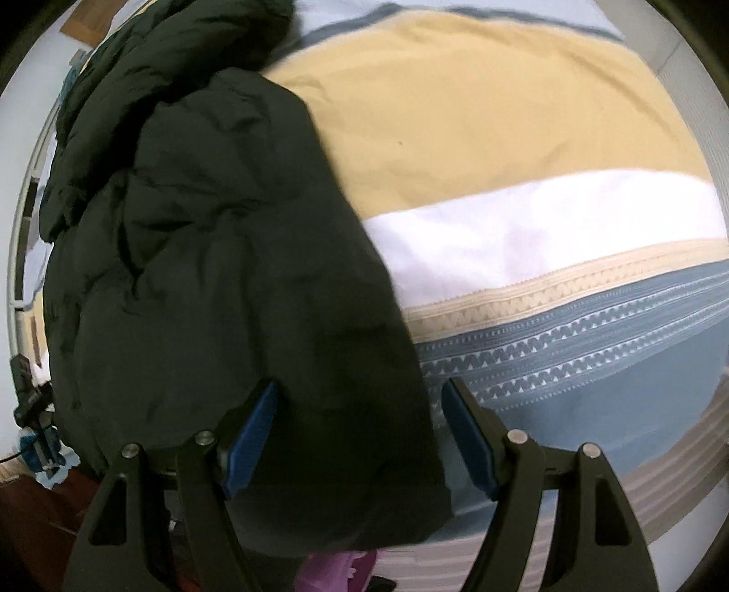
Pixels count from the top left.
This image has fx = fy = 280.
Q: Any idea how far the spot at (209, 397) is from the jacket at (205, 273)? Round it.
A: about 3 inches
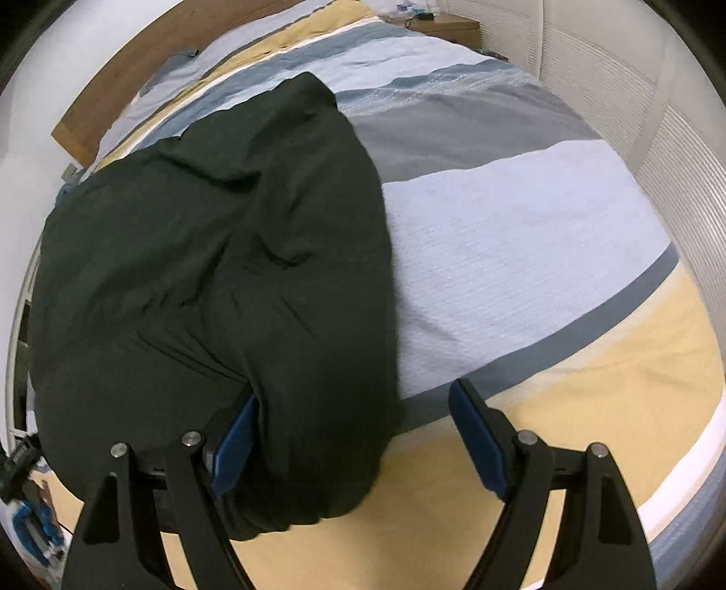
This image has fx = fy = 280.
Q: Any idea how far the spot at (225, 470) is from the spot at (520, 500)? Round it.
A: about 3 inches
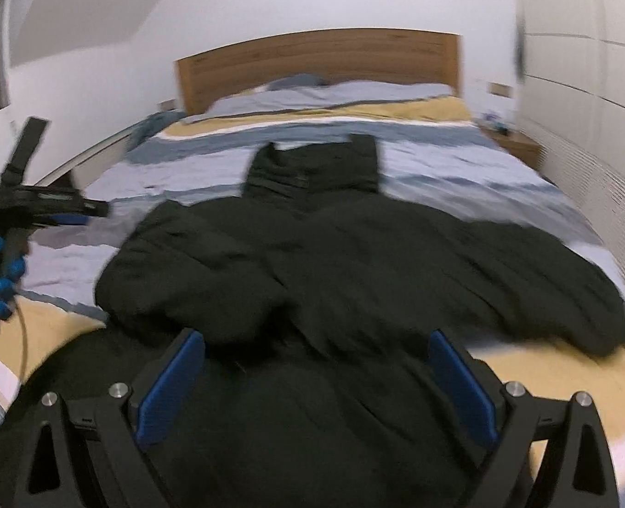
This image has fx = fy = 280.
Q: Any idea how far the spot at (197, 144) is from the spot at (205, 154)? Round it.
A: about 7 inches
